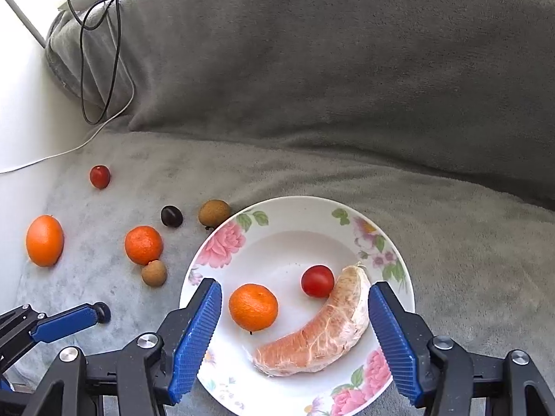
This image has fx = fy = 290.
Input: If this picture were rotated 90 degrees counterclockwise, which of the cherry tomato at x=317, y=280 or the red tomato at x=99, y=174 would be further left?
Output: The red tomato
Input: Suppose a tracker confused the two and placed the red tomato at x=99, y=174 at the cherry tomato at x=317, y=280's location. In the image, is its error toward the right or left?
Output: Right
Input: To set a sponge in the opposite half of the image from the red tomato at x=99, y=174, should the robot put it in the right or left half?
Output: Right
